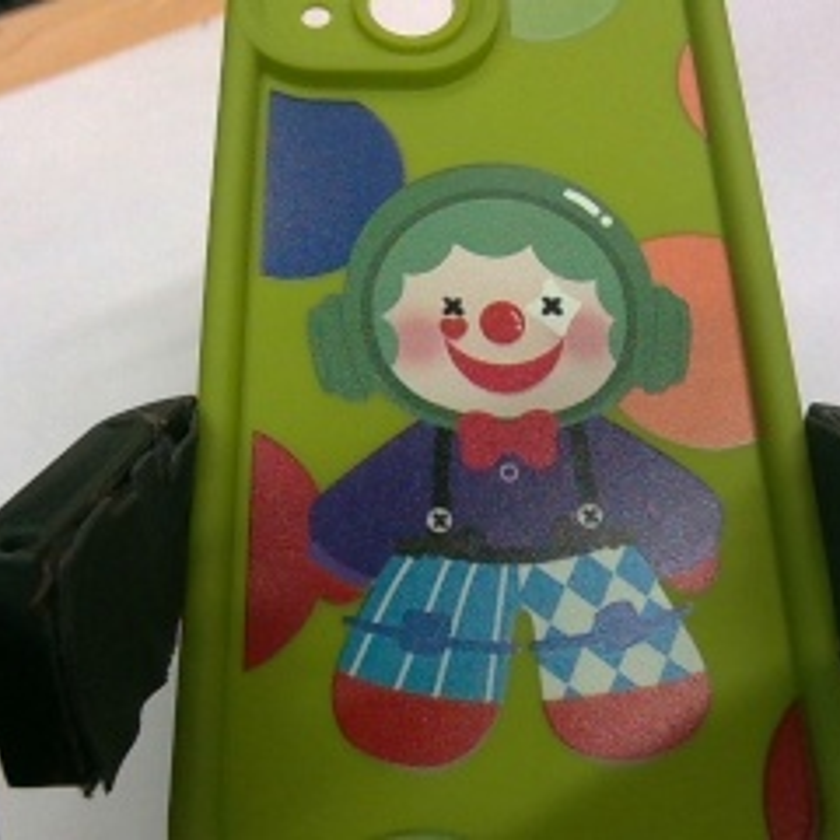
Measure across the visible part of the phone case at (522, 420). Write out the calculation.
Physical span ≈ 6.8 cm
Endpoints: (201, 420), (799, 420)
Apparent span = 799 - 201 = 598 px
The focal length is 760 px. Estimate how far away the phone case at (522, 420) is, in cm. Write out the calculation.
Depth = focal length × physical span / apparent span = 760 × 6.8 / 598 = 8.6 cm
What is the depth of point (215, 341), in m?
0.09
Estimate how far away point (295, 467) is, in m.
0.09
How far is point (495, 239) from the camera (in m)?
0.09
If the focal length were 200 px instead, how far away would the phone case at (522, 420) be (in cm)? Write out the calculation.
Depth = focal length × physical span / apparent span = 200 × 6.8 / 598 = 2.3 cm
